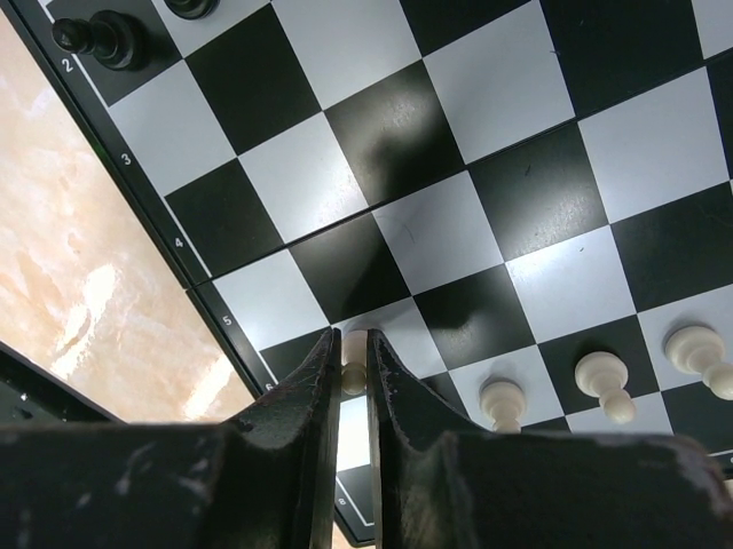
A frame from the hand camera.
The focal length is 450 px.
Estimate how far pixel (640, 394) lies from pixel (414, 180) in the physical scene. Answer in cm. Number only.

10.5

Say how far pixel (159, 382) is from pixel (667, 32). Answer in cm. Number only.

22.4

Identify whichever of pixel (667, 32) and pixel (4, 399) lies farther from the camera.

pixel (4, 399)

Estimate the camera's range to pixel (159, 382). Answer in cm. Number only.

20.6

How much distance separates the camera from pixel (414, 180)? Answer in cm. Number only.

13.4

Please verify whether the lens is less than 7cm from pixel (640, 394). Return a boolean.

false

